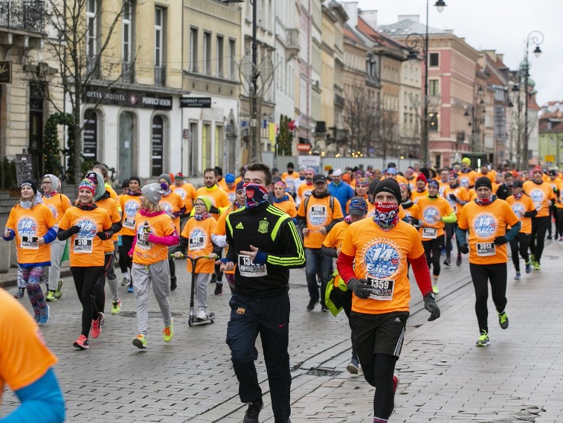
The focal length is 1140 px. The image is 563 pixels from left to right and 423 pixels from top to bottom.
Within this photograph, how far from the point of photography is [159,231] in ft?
39.0

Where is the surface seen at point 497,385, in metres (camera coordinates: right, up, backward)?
(1.84, -1.48, -9.77)

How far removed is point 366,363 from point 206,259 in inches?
243

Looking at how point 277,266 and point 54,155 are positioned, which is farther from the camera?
point 54,155

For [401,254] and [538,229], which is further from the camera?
[538,229]

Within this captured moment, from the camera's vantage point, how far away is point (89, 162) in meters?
35.5

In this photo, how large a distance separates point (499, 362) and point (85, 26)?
2750 centimetres

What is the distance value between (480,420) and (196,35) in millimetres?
40013

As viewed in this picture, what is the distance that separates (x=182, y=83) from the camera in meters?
45.3

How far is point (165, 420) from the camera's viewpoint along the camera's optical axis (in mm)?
8283

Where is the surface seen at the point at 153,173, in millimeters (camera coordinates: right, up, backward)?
(-4897, 1466, -43652)

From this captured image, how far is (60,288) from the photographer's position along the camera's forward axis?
1651cm

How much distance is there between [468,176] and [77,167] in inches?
407

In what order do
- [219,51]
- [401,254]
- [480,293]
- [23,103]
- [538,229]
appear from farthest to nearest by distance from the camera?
1. [219,51]
2. [23,103]
3. [538,229]
4. [480,293]
5. [401,254]

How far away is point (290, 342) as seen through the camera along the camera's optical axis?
12.4 m

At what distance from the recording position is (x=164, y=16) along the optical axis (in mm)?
44155

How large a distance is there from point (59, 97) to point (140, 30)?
7.36 m

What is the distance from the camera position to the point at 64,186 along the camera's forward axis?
3295 cm

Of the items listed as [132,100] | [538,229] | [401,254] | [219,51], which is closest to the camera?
[401,254]

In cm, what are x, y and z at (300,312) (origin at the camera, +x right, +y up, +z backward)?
(25, -134, -1514)

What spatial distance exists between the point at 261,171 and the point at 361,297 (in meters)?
1.18

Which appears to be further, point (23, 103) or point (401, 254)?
point (23, 103)

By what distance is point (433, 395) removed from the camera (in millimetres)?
9330
